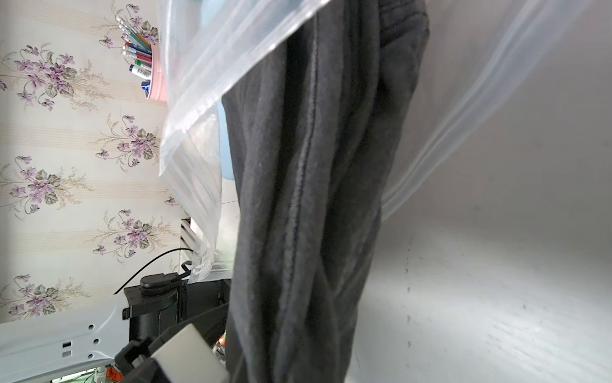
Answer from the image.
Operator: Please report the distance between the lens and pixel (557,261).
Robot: 14.6 centimetres.
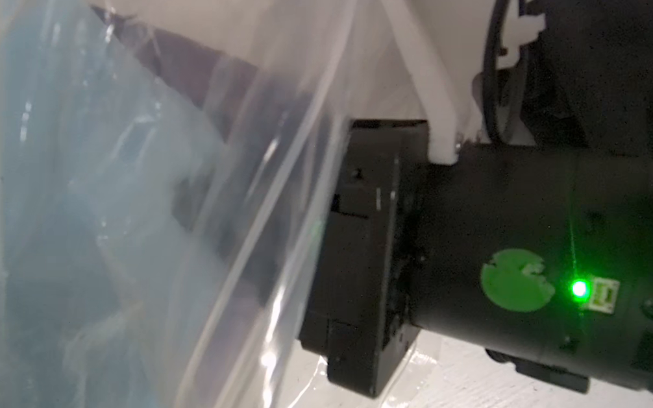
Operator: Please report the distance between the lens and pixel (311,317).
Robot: 13.7 centimetres.
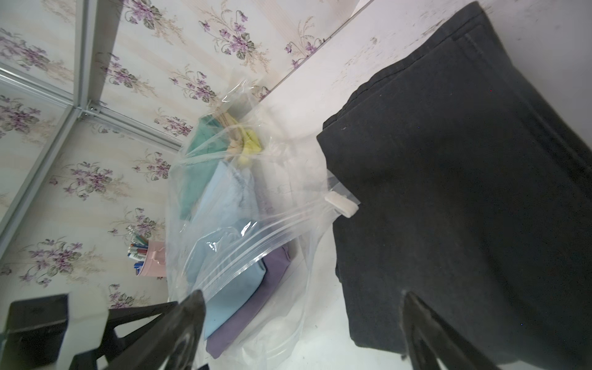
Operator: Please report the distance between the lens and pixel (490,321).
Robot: 14.9 centimetres.
